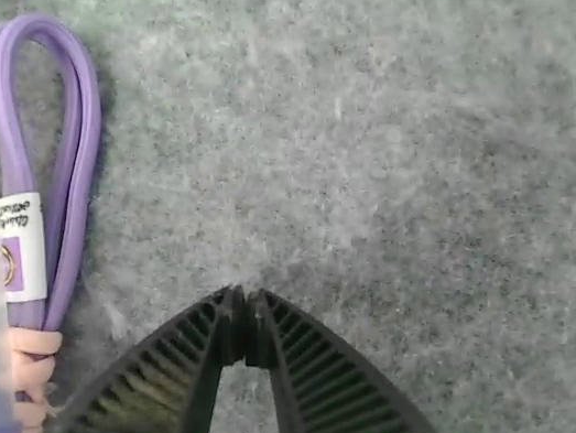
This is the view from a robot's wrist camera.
Estimate the distance from the camera to pixel <449, 415>. Tell me briefly. -> It's 13.5 cm away.
How far is pixel <538, 397> from where the picture was taken? Tell me briefly. -> About 13.7 cm from the camera.
depth from camera for pixel <466, 91>
Tell me briefly. -> Roughly 15.8 cm.
Are the camera and pixel <543, 279> more than 9.2 cm apart? -> yep
Say the depth of pixel <20, 266>. Tell me briefly. -> Close to 13.2 cm.
How far apart are pixel <556, 242> and pixel <466, 91> in real space, point to point? Tell me briefly. -> About 5.4 cm, straight-line.
Depth estimate for pixel <556, 242>, please. Tell me briefly. -> I'd say 14.7 cm.
